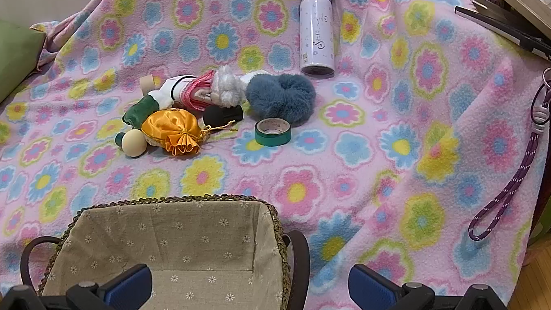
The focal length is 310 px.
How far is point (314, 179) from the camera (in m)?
0.345
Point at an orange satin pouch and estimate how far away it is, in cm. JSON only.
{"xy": [173, 131], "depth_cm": 37.3}
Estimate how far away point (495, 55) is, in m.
0.199
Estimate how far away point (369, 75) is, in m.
0.447
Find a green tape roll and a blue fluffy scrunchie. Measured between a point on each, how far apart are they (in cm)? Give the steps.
Green tape roll: at (272, 132), depth ≈ 39.3 cm
Blue fluffy scrunchie: at (281, 96), depth ≈ 40.2 cm
Gap across the image ≈ 5.3 cm
Depth gap = 40.2 − 39.3 = 0.9 cm
Straight-line distance = √(gap across the image² + depth gap²) = √(5.3² + 0.9²) = 5.4 cm
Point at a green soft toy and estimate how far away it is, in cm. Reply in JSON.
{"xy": [138, 112], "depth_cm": 40.8}
